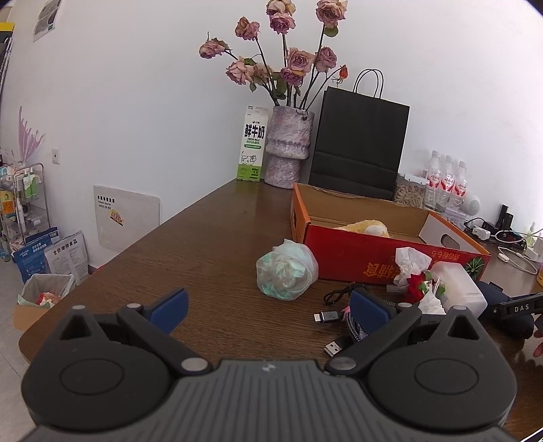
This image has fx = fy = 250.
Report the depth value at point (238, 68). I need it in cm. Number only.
54.5
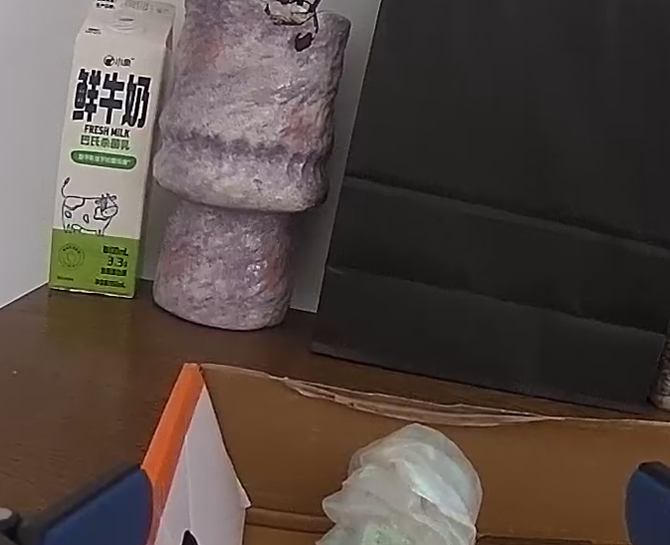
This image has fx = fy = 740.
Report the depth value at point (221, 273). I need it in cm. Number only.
54.4
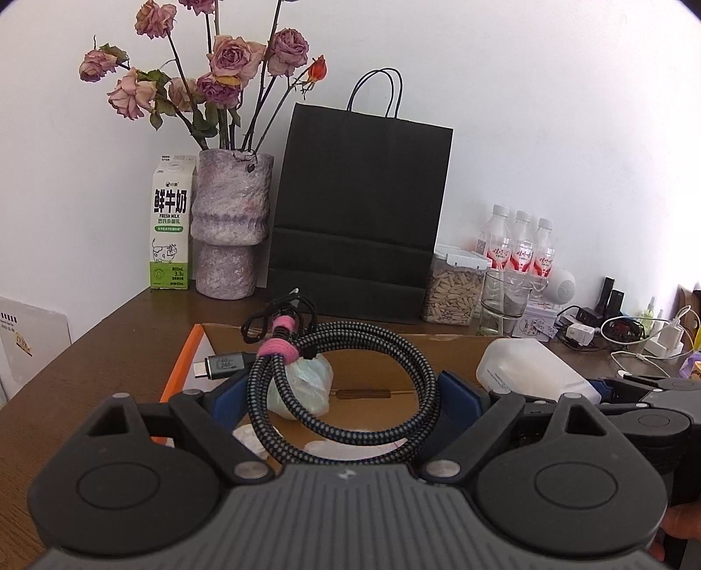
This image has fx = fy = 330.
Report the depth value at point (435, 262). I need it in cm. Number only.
52.3
